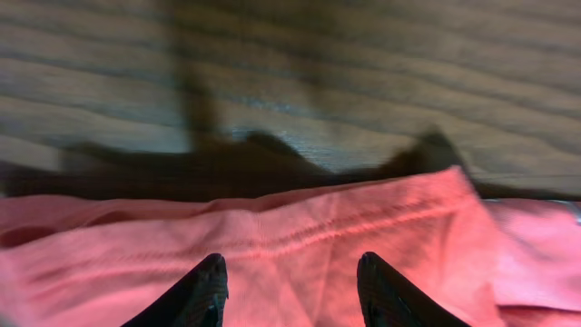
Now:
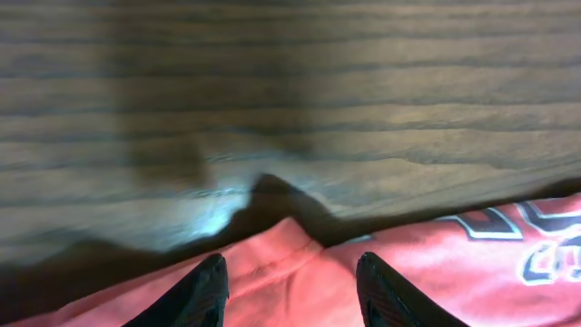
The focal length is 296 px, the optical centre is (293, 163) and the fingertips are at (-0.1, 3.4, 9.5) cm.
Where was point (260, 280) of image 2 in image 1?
[423, 211]
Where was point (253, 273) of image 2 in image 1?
[418, 205]
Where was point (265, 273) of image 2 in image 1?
[429, 207]
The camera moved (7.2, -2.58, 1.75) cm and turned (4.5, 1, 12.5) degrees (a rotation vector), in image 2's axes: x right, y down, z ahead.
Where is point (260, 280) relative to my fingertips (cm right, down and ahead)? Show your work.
Match in image 1: (423, 211)
Lens distortion: small
Corrected for the turn = (423, 211) rotated by (-4.5, -1, -12.5) degrees = (428, 205)
Disparity in x = 428 - 260 = 168 px
Pixels from centre = 428 - 293 = 135 px
Depth = (focal length · move right - pixels from centre · move ahead) / disparity = (296 · 7.2 - 135 · 1.75) / 168 = (2131.2 - 236.25) / 168 = 1894.95 / 168 = 11.3 cm
Right of the camera = (x - centre x) · depth / focal length = (260 - 293) · 11.3 / 296 = -1.3 cm
Down from the camera = (y - centre y) · depth / focal length = (280 - 163) · 11.3 / 296 = 4.5 cm
Offset = (right, down, depth) - fingertips = (-1.3, 4.5, 11.3) - (-0.1, 3.4, 9.5) = (-1.2, 1.1, 1.8) cm
Is that point where the fingertips would close? maybe
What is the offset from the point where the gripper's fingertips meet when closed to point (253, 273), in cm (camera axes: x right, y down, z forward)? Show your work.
Match in image 1: (418, 205)
Lens distortion: small
Corrected for the turn = (418, 205) rotated by (-4.5, -1, -12.5) degrees = (422, 201)
Disparity in x = 422 - 253 = 169 px
Pixels from centre = 422 - 293 = 129 px
Depth = (focal length · move right - pixels from centre · move ahead) / disparity = (296 · 7.2 - 129 · 1.75) / 169 = (2131.2 - 225.75) / 169 = 1905.45 / 169 = 11.3 cm
Right of the camera = (x - centre x) · depth / focal length = (253 - 293) · 11.3 / 296 = -1.5 cm
Down from the camera = (y - centre y) · depth / focal length = (273 - 163) · 11.3 / 296 = 4.2 cm
Offset = (right, down, depth) - fingertips = (-1.5, 4.2, 11.3) - (-0.1, 3.4, 9.5) = (-1.4, 0.8, 1.8) cm
Is that point where the fingertips would close? maybe
